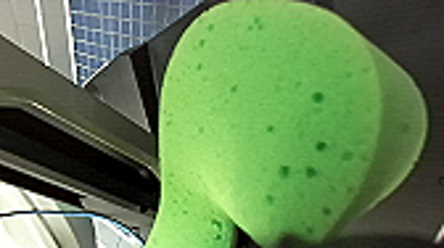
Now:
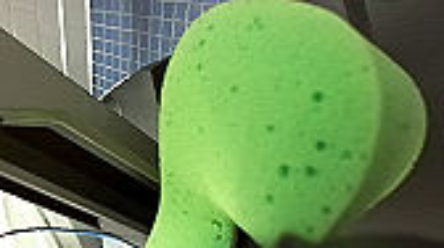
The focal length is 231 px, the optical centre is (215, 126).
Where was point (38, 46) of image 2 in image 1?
[15, 35]
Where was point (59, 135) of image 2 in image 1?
[32, 116]
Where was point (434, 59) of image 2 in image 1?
[392, 31]
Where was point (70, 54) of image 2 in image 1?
[51, 44]
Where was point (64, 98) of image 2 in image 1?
[33, 79]
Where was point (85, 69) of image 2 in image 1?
[68, 59]
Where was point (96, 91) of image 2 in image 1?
[80, 80]
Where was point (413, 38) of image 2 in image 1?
[373, 11]
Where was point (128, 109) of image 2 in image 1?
[110, 96]
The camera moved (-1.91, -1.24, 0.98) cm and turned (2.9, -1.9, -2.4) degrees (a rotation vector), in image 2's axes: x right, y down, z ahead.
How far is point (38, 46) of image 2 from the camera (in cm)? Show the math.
Same point in image 1: (15, 35)
Lens distortion: small
Corrected for the turn = (15, 35) rotated by (-2.9, 1.9, 2.4) degrees = (35, 43)
Parallax in x = 35 - 38 = -3 px, too small to triangulate
Estimated depth ≈ 85.4 cm
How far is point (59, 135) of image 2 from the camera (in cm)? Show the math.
Same point in image 1: (32, 116)
Lens distortion: small
Corrected for the turn = (32, 116) rotated by (-2.9, 1.9, 2.4) degrees = (45, 121)
Parallax in x = 45 - 59 = -14 px
Pixels from centre = 45 - 215 = -170 px
Depth = (focal length · move right - pixels from centre · move ahead) / parallax = (231 · (-1.91) - (-170) · 0.98) / (-14) = (-441.21 - (-166.6)) / (-14) = -274.61 / (-14) = 19.6 cm
